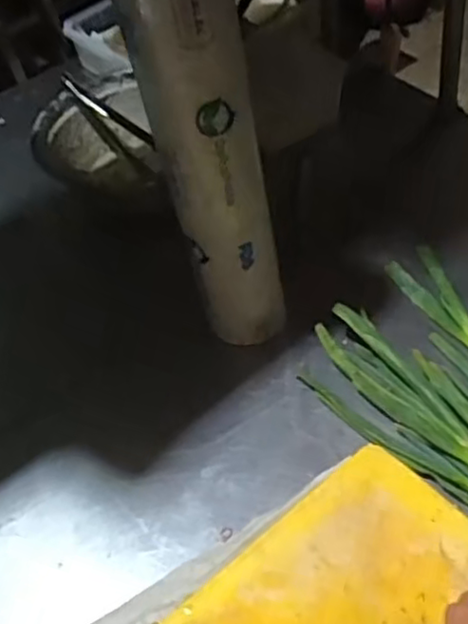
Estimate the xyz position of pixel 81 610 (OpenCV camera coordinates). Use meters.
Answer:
(-0.135, 0.264, 0.600)

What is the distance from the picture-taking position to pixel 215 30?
52.5 centimetres

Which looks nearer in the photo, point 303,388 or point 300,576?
point 300,576

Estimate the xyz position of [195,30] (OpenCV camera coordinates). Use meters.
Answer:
(-0.024, -0.190, 0.516)

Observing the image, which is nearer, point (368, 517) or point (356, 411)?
point (368, 517)

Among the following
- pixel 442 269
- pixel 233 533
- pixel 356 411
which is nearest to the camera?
pixel 233 533

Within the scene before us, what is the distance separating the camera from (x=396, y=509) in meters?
0.594

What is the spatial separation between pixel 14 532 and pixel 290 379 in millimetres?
305

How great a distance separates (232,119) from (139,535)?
0.373 meters

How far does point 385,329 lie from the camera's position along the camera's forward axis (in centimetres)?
74.5

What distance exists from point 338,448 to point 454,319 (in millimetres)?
196

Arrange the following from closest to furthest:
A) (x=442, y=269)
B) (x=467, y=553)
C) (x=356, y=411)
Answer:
(x=467, y=553)
(x=356, y=411)
(x=442, y=269)

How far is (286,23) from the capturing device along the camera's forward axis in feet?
3.361

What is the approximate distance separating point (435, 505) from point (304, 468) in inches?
5.07

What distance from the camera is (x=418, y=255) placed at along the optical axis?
79.0 centimetres

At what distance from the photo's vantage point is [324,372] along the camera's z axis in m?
0.714

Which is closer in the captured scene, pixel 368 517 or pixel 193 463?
pixel 368 517

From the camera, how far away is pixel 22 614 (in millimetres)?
607

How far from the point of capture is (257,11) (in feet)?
4.155

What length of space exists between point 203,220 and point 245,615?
35.1cm

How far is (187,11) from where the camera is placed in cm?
50.6

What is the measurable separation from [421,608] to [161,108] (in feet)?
1.494

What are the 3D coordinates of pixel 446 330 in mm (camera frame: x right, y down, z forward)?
(227, 19, 721)
